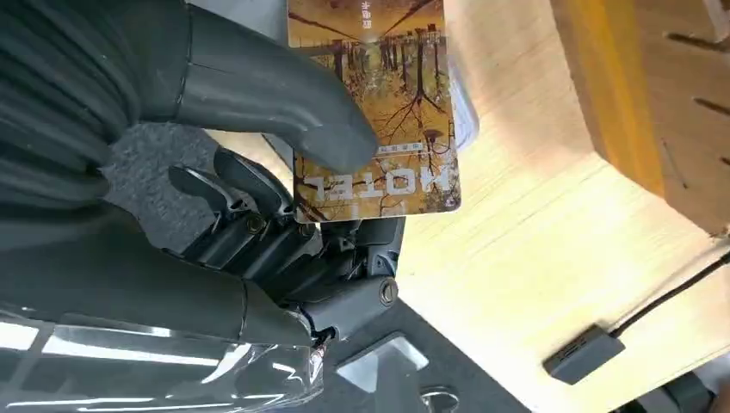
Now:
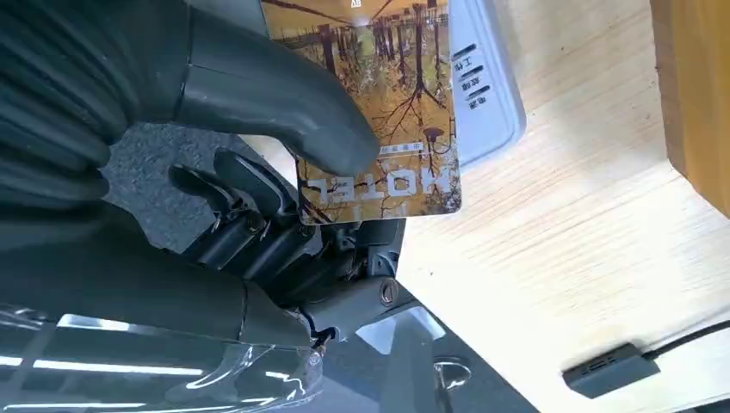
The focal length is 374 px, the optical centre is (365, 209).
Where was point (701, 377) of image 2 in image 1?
[661, 352]
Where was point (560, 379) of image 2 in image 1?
[542, 369]
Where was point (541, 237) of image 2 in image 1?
[504, 229]
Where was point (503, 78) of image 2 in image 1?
[455, 88]
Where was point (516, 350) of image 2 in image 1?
[498, 345]
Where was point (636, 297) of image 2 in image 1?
[593, 278]
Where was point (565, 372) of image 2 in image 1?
[544, 362]
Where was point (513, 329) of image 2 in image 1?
[492, 323]
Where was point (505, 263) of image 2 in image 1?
[477, 257]
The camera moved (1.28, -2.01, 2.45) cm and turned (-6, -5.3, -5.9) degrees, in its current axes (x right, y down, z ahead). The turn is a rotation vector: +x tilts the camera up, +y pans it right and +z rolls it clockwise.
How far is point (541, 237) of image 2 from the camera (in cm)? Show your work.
Match in image 1: (504, 229)
Lens distortion: small
Corrected for the turn = (504, 229) rotated by (6, 5.3, 5.9) degrees = (544, 206)
Parallax in y = 206 − 237 = -31 px
Pixels from centre = 206 − 209 = -3 px
Depth = (focal length × move down − pixels from centre × move ahead) / parallax = (374 × (-2.01) − (-3) × 2.45) / (-31) = (-751.74 − (-7.35)) / (-31) = -744.39 / (-31) = 24.0 cm
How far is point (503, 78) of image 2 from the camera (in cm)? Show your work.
Match in image 1: (455, 88)
Lens distortion: small
Corrected for the turn = (455, 88) rotated by (6, 5.3, 5.9) degrees = (512, 51)
Parallax in y = 51 − 78 = -27 px
Pixels from centre = 51 − 209 = -158 px
Depth = (focal length × move down − pixels from centre × move ahead) / parallax = (374 × (-2.01) − (-158) × 2.45) / (-27) = (-751.74 − (-387.1)) / (-27) = -364.64 / (-27) = 13.5 cm
